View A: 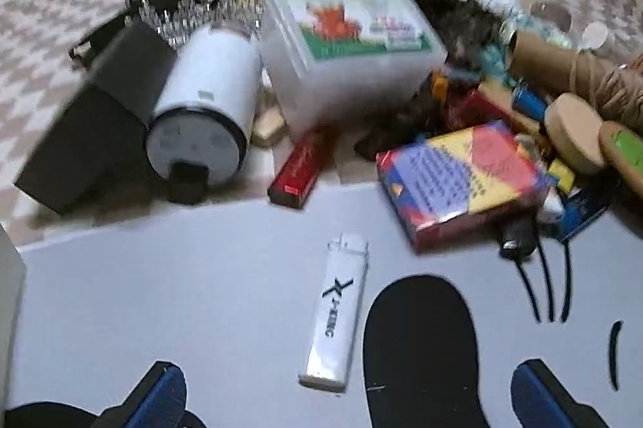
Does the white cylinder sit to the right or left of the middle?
Left.
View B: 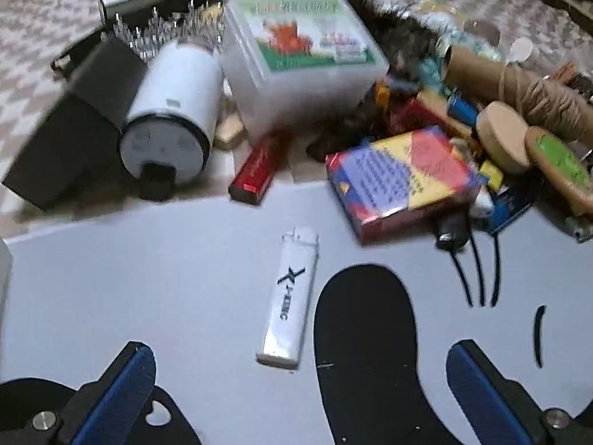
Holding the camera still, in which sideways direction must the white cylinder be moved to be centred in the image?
Right.
